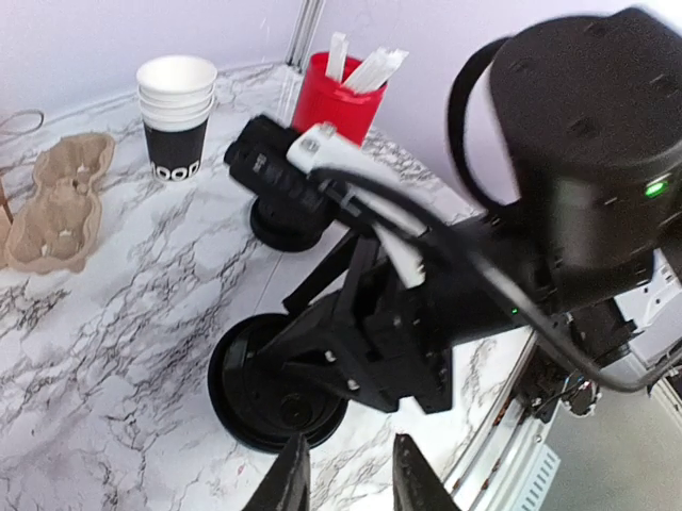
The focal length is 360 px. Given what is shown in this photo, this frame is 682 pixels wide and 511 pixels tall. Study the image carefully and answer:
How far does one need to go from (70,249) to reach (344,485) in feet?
1.195

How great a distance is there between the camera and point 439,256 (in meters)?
0.146

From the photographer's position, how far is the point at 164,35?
1.578ft

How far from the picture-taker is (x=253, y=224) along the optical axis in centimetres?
40.3

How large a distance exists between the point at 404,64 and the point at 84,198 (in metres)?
0.577

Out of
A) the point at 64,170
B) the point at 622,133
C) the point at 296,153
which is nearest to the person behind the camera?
the point at 622,133

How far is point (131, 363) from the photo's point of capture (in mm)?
276

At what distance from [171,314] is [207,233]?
10.8cm

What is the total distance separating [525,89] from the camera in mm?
73

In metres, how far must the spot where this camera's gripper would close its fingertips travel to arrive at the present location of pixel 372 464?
0.239

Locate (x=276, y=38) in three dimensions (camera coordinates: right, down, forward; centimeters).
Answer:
(-15.5, -48.9, 67.3)

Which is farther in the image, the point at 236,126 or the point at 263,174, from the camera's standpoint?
the point at 236,126

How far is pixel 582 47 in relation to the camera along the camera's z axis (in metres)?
0.066

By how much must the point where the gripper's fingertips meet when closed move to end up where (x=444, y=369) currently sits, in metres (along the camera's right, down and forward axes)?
(0.042, -0.005, 0.058)

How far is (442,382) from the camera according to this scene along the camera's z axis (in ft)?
0.479

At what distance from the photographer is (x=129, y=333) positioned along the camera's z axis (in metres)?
0.291

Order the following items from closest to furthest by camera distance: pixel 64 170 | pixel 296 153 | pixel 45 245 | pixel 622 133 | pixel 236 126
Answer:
1. pixel 622 133
2. pixel 296 153
3. pixel 45 245
4. pixel 64 170
5. pixel 236 126

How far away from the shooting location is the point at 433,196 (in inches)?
22.07

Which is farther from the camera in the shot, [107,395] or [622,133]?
[107,395]

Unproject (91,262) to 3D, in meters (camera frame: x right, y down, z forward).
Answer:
(-0.270, 0.000, 0.314)

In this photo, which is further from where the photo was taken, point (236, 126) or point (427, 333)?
point (236, 126)

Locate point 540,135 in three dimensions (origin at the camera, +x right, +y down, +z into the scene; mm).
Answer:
(43, -28, 68)

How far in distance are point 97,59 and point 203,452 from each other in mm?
583

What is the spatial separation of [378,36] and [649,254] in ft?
2.200

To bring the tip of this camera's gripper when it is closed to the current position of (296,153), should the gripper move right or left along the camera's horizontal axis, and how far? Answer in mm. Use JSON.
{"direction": "left", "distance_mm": 20}

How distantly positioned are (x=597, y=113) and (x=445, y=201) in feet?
1.693

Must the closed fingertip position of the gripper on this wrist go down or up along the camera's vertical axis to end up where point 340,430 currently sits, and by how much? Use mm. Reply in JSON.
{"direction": "down", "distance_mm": 100}
